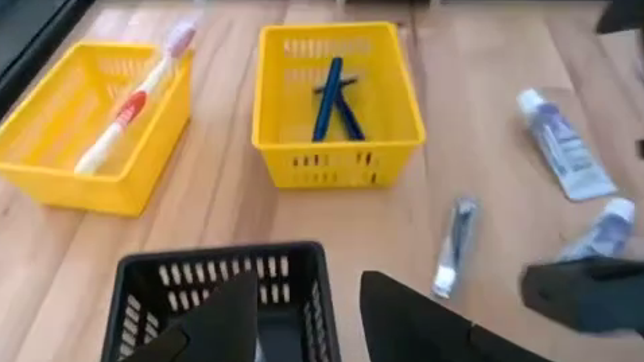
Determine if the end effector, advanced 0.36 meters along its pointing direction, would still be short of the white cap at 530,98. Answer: No
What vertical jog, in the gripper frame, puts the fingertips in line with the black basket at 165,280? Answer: Down: 2.5 inches
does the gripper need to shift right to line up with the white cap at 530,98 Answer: Yes
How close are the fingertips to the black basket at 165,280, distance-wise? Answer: 6.2 inches
